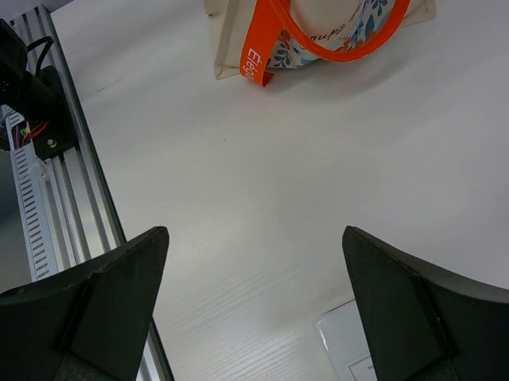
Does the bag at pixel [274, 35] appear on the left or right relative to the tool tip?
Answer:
right
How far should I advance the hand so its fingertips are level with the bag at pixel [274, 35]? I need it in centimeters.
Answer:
approx. 27.6 centimeters
